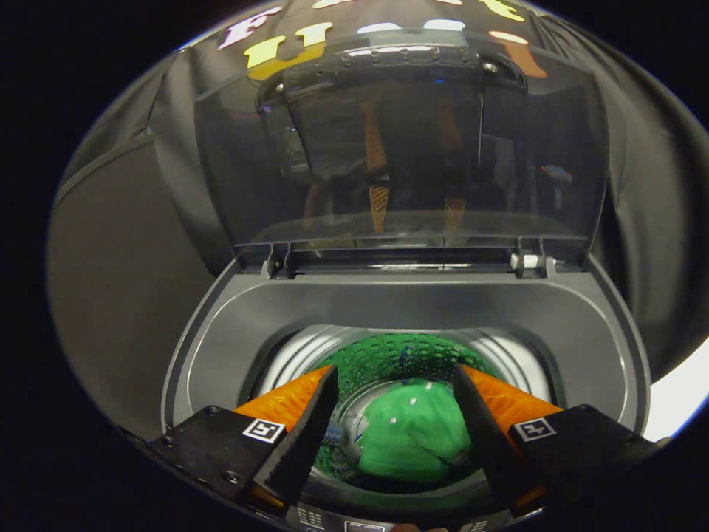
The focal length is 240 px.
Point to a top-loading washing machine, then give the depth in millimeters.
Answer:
(405, 318), 220 millimeters

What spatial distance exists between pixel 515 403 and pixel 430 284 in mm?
126

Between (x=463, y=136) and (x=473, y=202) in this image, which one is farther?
(x=473, y=202)

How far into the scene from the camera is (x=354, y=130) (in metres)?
0.141

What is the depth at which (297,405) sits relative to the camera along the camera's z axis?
9.6 cm

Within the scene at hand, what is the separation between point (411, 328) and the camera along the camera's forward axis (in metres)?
0.226

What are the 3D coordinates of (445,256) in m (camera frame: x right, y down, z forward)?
(0.076, -0.009, 0.193)

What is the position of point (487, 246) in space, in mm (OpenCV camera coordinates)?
(108, -20, 175)

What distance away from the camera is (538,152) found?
0.369 feet

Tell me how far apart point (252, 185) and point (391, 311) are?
0.183 m

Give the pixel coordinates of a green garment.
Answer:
[412, 437]

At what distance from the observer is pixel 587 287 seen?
0.132 metres

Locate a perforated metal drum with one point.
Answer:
(394, 355)

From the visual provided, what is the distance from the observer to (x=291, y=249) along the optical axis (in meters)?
0.225

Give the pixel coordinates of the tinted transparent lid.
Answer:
(402, 148)

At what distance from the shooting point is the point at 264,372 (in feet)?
0.704

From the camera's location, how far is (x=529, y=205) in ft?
0.464

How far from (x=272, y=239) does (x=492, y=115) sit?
0.708 feet

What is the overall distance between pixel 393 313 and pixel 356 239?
87 millimetres

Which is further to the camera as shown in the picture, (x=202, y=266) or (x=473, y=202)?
(x=202, y=266)
